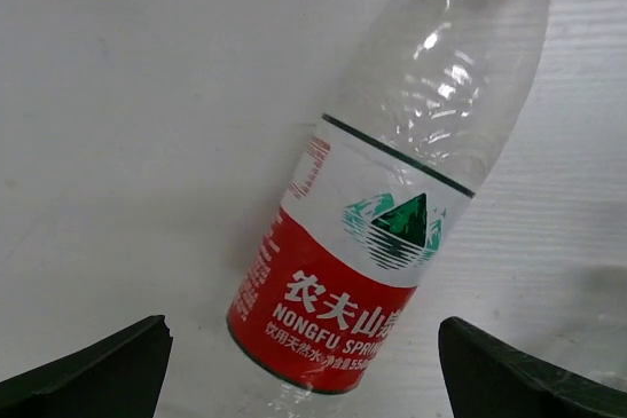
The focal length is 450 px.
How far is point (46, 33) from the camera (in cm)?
19.4
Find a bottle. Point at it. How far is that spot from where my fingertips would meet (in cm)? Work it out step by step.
Where the fingertips would meet: at (302, 325), depth ≈ 14.9 cm
Bottle: at (412, 133), depth ≈ 14.4 cm
Ahead = object depth - fingertip depth = 14.4 - 14.9 = -0.5 cm
Right of the fingertips ≈ 3.6 cm
Down from the fingertips ≈ -6.2 cm
Total distance = √(ahead² + right² + down²) = √((-0.5)² + 3.6² + (-6.2)²) = 7.2 cm
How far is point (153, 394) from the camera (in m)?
0.137
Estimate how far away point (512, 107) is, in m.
0.183
